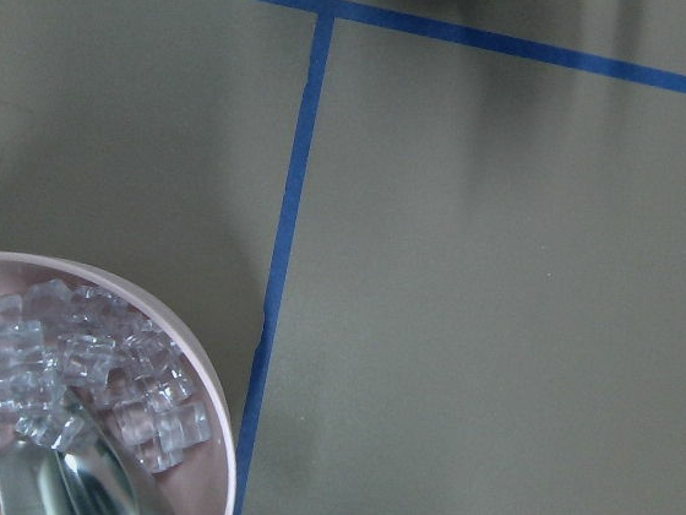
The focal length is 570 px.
What's the camera depth reading for pixel (142, 394)? Reply in plain English.
Answer: Pixel (142, 394) lies at roughly 0.325 meters from the camera.
Would you say pixel (168, 473) lies more than 0.2 meters from where the camera is?
Answer: Yes
how far pixel (287, 401) from pixel (143, 72)
Reply in plain English.
Answer: A string stretched from pixel (287, 401) to pixel (143, 72) would measure 0.216 meters.
Let me know the depth of pixel (170, 3). Reply in plain English.
Answer: The picture puts pixel (170, 3) at a depth of 0.320 meters.
